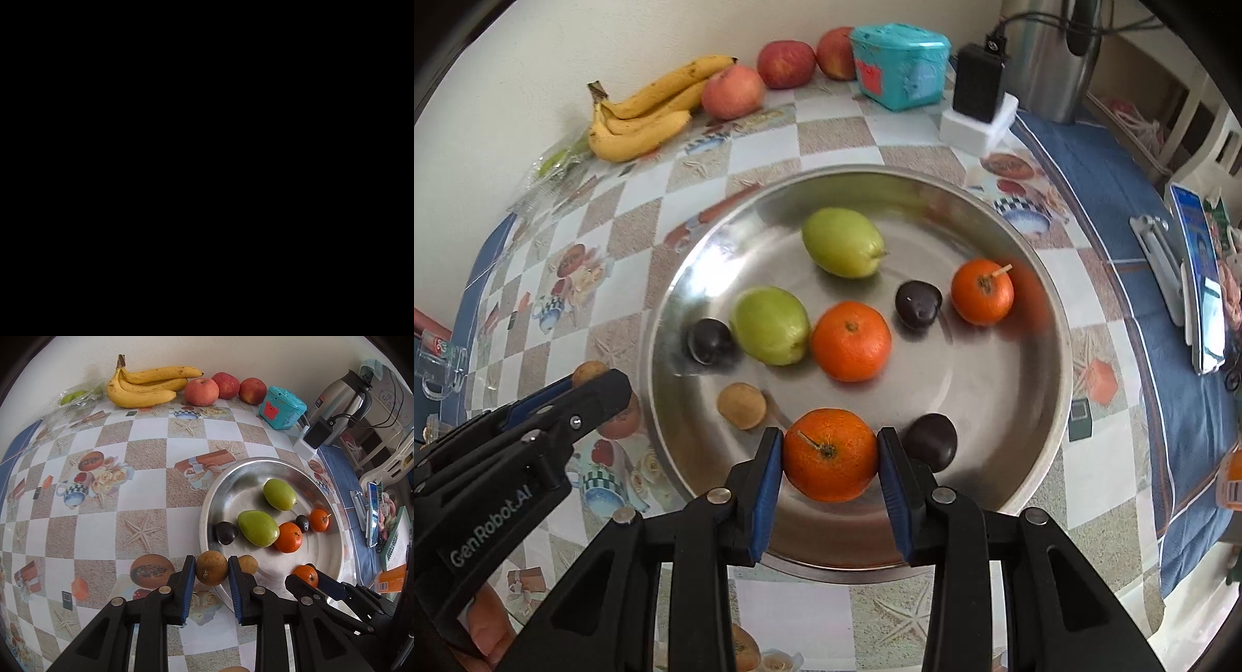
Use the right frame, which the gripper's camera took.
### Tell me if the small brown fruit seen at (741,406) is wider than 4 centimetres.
no

